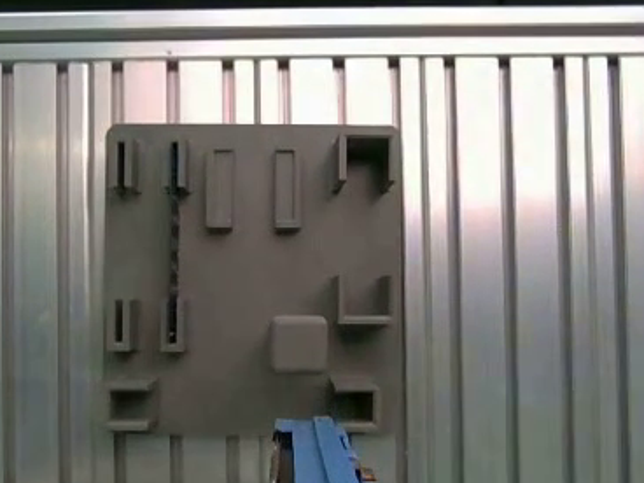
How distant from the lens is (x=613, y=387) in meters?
0.498

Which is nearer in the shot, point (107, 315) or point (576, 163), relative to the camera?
point (107, 315)

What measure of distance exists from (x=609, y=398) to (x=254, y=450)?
0.256m

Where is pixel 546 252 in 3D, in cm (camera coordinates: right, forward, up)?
(16.0, 50.5, -0.9)

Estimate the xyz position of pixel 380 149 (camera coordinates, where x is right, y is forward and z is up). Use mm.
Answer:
(39, 478, 61)

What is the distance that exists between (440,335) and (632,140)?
19.8 cm

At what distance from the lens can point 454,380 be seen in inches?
19.35

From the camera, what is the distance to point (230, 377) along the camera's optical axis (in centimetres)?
47.4

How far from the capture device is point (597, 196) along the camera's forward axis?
51.1 centimetres

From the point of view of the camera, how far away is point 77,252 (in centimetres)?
48.0

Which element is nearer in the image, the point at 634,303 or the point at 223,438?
the point at 223,438

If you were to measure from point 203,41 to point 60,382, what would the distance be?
26.3 cm

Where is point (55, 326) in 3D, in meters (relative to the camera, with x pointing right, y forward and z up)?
(-0.188, 0.474, -0.060)

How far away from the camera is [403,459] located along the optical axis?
1.590ft

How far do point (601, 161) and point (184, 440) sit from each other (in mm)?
357

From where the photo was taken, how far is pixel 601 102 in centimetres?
51.8

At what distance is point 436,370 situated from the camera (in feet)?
1.612

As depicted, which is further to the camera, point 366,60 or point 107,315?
point 366,60

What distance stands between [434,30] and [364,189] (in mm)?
128

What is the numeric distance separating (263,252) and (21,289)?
0.567 feet

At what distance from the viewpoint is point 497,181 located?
1.667 ft
